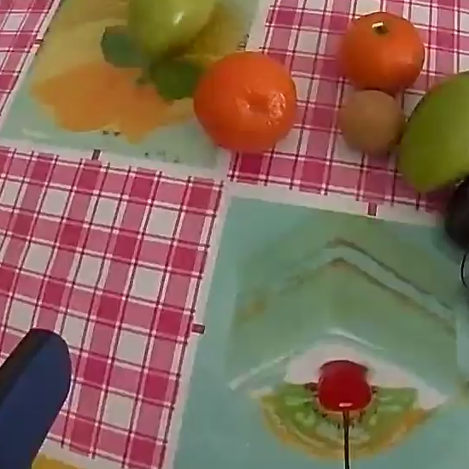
If you put the brown fruit at pixel (369, 116) next to the green fruit at pixel (460, 124) on a table, which would be longer?
Answer: The green fruit
Which horizontal direction does the green fruit at pixel (460, 124) take toward the brown fruit at pixel (369, 116) in this image, right or left?
Answer: Left
Looking at this image, is the tangerine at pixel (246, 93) narrow enough for a gripper whose fingers open to 8 centimetres? (Y/N)
Answer: Y
Which horizontal direction in the frame leads the green fruit at pixel (460, 124) to the tangerine?
Answer: Left
